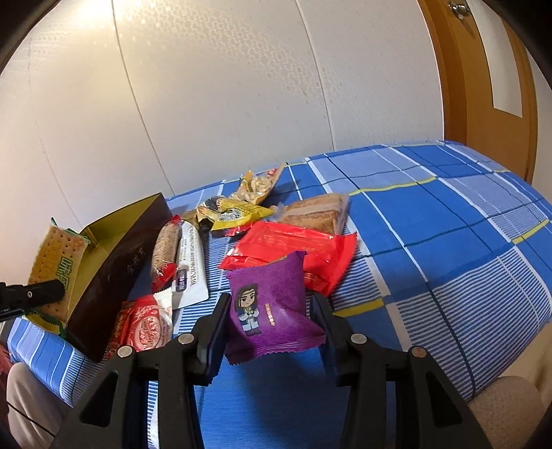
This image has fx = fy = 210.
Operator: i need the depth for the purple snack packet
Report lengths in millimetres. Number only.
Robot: 94
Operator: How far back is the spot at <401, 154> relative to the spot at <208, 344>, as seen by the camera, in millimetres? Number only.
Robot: 246
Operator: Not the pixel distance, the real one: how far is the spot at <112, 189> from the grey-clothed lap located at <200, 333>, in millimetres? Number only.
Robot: not in frame
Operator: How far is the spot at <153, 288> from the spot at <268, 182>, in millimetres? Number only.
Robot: 194
